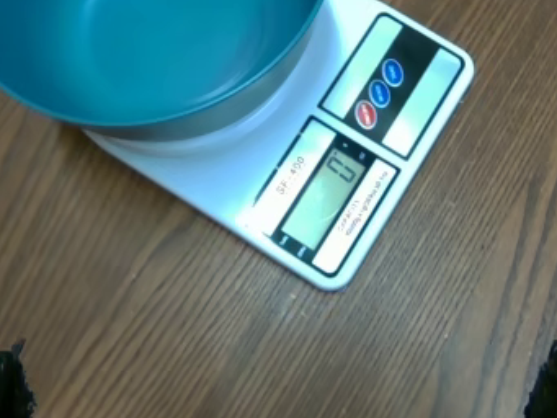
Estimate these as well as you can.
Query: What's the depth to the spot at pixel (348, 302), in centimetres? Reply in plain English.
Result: Measured from the camera, the spot at pixel (348, 302) is 27.8 cm away.
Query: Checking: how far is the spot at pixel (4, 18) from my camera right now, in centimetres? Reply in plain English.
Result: The distance between the lens and the spot at pixel (4, 18) is 24.9 cm.
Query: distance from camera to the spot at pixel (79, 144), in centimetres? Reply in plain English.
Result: The spot at pixel (79, 144) has a depth from the camera of 31.6 cm.
